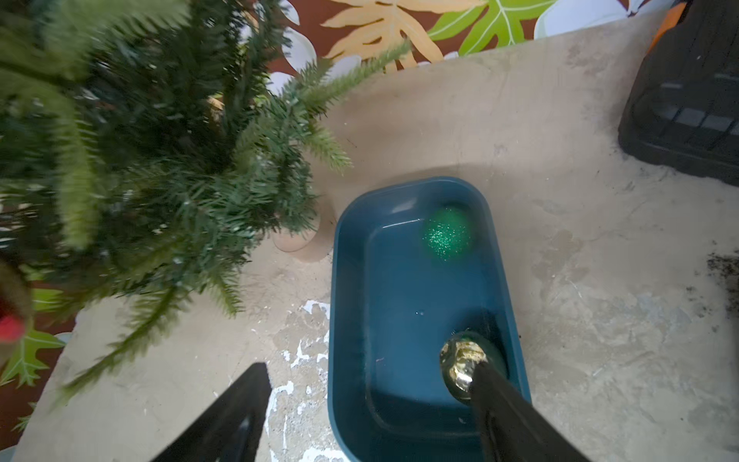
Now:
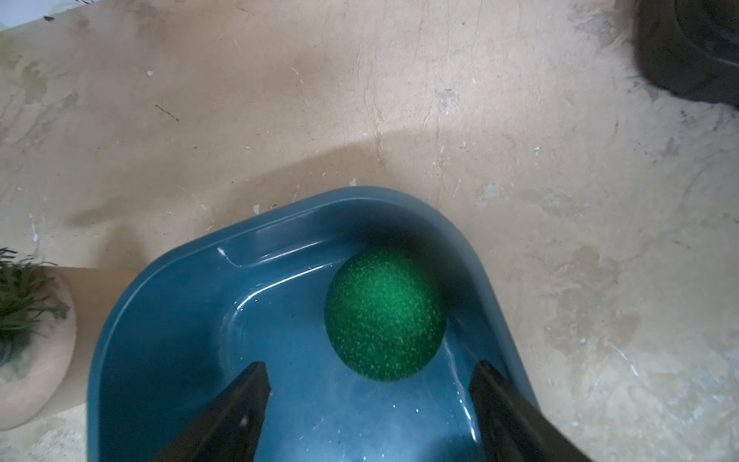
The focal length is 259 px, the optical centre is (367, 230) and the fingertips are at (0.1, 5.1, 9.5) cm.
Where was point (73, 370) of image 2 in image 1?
[315, 237]
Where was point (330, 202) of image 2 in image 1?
[430, 181]
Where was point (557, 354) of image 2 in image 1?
[537, 280]
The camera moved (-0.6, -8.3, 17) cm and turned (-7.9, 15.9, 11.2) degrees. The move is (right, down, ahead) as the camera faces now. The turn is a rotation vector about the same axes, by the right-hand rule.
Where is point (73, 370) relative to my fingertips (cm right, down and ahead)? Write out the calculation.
Same point in image 1: (315, 237)
Lens distortion: small
With the camera's turn undone = (315, 237) rotated by (7.9, -15.9, -11.2) degrees = (233, 219)
Parallax in x = 233 - 73 = 160 px
Pixels from centre = 233 - 367 = -134 px
Depth = (focal length * move right - pixels from centre * move ahead) / parallax = (259 * (-0.6) - (-134) * 17) / 160 = (-155.4 - (-2278)) / 160 = 2122.6 / 160 = 13.3 cm
Right of the camera ≈ -15.1 cm
Down from the camera ≈ 6.8 cm
Offset = (right, down, depth) - fingertips = (-15.1, 6.8, 13.3) - (0.1, 5.1, 9.5) = (-15.2, 1.7, 3.8) cm
If I closed now, would that point be between the fingertips? no
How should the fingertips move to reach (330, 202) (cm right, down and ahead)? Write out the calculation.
Same point in image 1: (430, 181)
Lens distortion: small, but non-square pixels can throw off triangulation
Estimated depth ≈ 11.1 cm
Right of the camera = (x - centre x) * depth / focal length = (330 - 367) * 11.1 / 259 = -1.6 cm
Down from the camera = (y - centre y) * depth / focal length = (202 - 230) * 11.1 / 259 = -1.2 cm
Offset = (right, down, depth) - fingertips = (-1.6, -1.2, 11.1) - (0.1, 5.1, 9.5) = (-1.7, -6.3, 1.6) cm
If I closed now, would that point be between the fingertips? no
